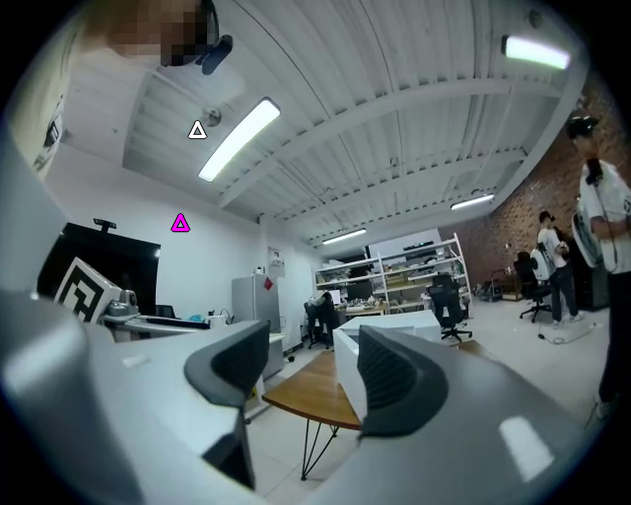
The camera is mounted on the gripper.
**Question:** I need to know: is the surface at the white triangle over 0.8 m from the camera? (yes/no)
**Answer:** Yes.

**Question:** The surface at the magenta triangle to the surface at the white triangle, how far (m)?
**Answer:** ~1.7 m.

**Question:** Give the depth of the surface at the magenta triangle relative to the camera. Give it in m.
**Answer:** ~2.2 m.

